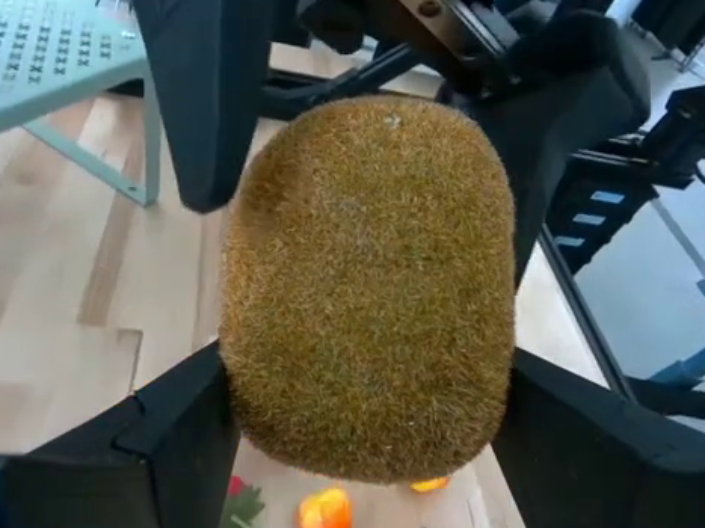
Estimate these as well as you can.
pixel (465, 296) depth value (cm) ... 7.8
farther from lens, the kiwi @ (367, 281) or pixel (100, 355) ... pixel (100, 355)
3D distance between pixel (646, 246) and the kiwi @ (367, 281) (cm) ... 235.2
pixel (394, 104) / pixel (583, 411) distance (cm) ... 5.6
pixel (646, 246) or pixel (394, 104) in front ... pixel (394, 104)
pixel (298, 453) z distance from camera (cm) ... 8.0
